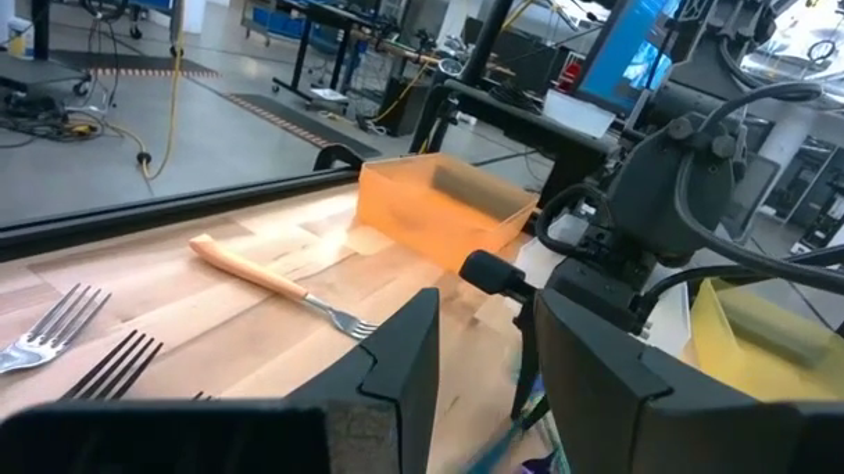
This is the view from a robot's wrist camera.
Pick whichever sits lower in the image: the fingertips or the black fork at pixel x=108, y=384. the black fork at pixel x=108, y=384
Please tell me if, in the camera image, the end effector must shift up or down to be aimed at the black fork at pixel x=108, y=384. down
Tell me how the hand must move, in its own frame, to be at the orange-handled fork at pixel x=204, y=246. left: 218 mm / down: 88 mm / forward: 255 mm
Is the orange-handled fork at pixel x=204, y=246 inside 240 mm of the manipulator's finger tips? nope
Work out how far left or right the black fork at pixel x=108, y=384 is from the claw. left: 197 mm
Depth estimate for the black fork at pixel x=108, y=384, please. 245 mm
